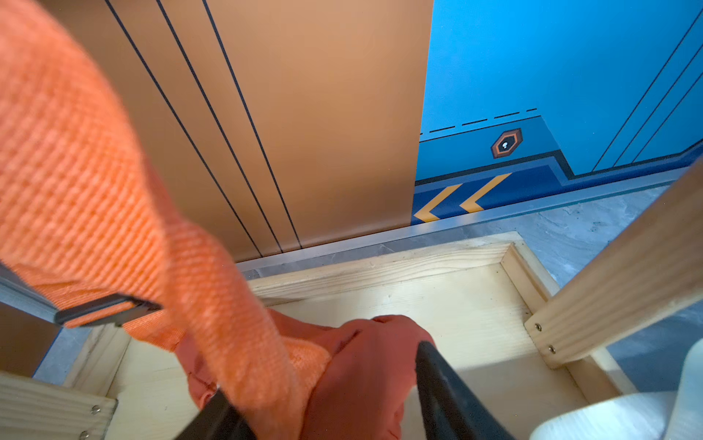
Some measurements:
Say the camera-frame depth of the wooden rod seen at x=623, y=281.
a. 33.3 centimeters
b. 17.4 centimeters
b
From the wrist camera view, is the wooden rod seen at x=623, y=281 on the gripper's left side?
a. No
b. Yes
a
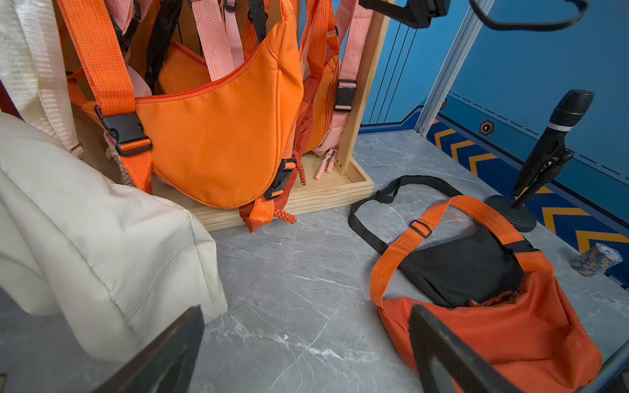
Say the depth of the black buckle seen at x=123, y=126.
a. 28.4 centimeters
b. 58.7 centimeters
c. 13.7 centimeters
a
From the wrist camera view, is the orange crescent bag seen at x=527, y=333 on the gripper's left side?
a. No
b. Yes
a
